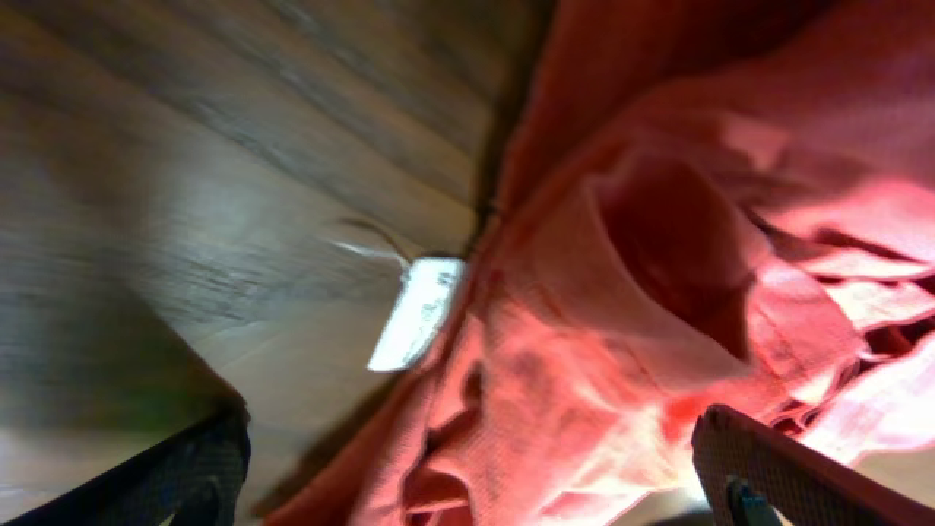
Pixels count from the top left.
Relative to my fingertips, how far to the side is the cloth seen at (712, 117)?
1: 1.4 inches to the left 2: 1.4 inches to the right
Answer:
2
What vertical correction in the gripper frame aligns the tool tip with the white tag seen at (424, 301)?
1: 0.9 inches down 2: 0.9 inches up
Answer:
2
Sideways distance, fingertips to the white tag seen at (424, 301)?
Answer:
0.3 inches to the left.
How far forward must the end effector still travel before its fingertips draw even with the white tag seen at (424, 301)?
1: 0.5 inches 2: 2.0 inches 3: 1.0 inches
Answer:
1
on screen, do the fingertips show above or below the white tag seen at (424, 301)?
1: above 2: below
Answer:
2
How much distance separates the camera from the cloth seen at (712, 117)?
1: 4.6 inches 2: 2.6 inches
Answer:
2
